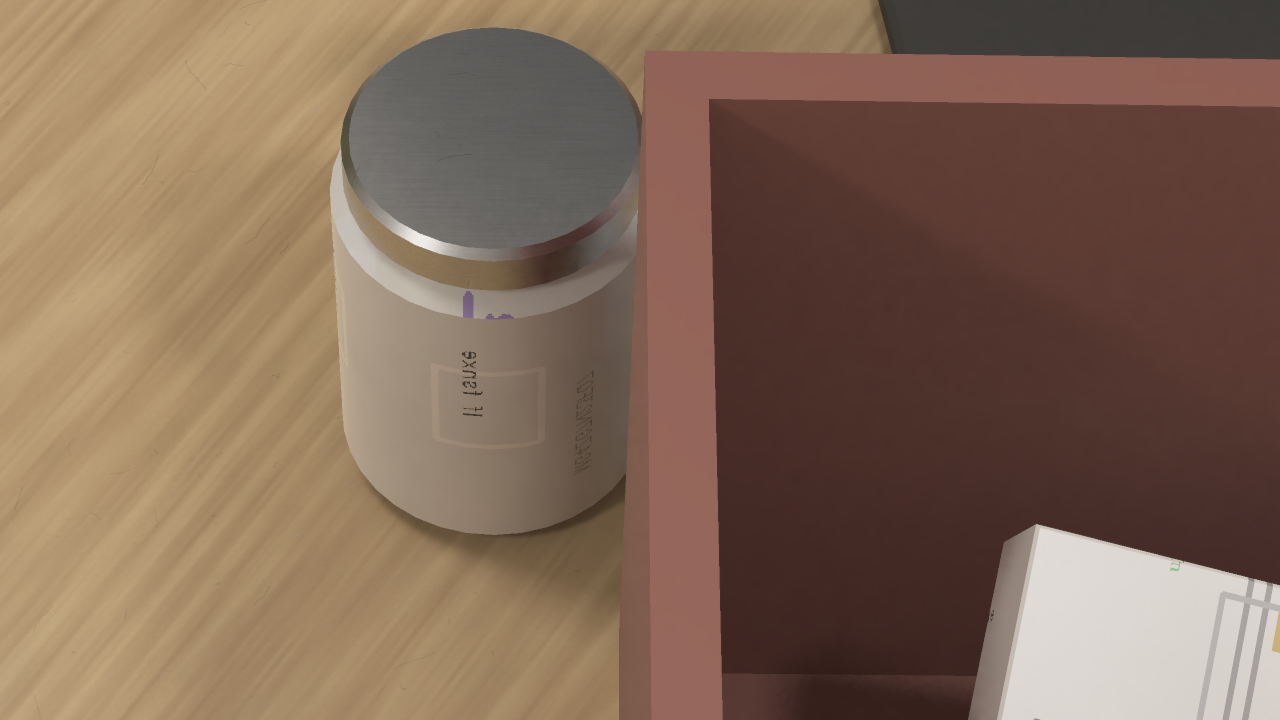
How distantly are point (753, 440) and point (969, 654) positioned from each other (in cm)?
10.6

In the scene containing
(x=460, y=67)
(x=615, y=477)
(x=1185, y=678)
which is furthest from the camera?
(x=615, y=477)

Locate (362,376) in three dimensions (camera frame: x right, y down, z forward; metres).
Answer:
(-0.068, 0.004, 0.941)

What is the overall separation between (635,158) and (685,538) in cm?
20.7

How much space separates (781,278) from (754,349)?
26mm

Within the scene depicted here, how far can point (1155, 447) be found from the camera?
2.862 feet

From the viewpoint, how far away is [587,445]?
3.118 ft

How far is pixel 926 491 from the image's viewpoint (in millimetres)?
886

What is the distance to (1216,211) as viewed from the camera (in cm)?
80.4

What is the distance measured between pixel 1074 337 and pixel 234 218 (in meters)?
0.284

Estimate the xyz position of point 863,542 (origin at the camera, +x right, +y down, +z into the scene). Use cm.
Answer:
(5.3, 4.3, 90.2)

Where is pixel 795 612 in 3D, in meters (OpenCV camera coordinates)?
(0.038, 0.061, 0.926)

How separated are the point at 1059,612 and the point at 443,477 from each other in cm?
19.2

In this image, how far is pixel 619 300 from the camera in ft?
2.998

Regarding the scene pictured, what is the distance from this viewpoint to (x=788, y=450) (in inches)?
34.34

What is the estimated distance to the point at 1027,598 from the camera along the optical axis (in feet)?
2.689

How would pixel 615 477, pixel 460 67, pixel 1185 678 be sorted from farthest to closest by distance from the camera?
pixel 615 477, pixel 460 67, pixel 1185 678

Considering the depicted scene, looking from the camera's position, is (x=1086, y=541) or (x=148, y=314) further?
(x=148, y=314)

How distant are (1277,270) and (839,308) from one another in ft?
0.308

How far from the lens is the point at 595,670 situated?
0.951 m

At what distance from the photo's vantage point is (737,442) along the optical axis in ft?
2.853

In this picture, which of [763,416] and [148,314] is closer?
[763,416]
